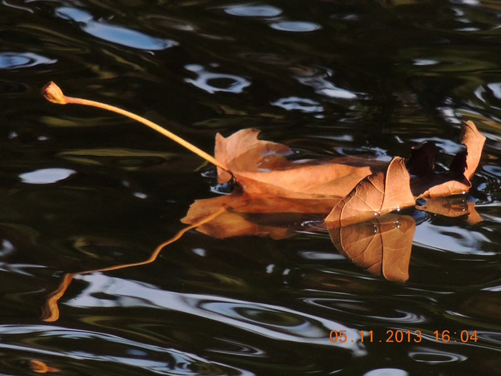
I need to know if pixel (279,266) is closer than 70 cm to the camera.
yep
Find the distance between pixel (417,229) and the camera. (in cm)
43
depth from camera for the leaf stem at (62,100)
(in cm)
39
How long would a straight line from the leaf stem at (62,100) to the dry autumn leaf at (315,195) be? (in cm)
13
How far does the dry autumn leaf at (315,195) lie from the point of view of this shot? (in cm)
46
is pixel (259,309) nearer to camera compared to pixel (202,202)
yep
